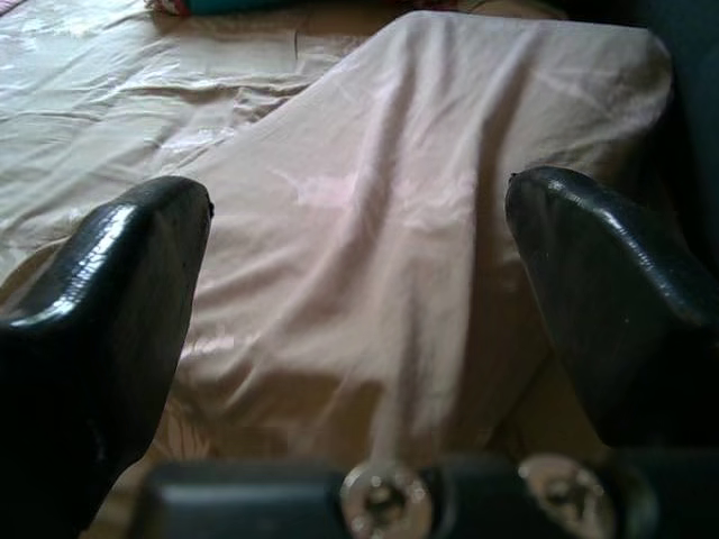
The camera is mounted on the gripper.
How long would a straight line from the pillow at x=416, y=225 to pixel x=425, y=437 be? Reply in plain English. -> The 3D distance between the pillow at x=416, y=225 and pixel x=425, y=437 comes to 0.145 m.
How long would a straight line from pixel x=167, y=43 to pixel x=630, y=458 be? Reply in plain English. -> The 3D distance between pixel x=167, y=43 and pixel x=630, y=458 comes to 0.961 m.
How long would a straight line from pixel x=451, y=285 to pixel x=214, y=166 be? Reply in plain English. -> The 3D distance between pixel x=451, y=285 and pixel x=214, y=166 comes to 0.263 m.
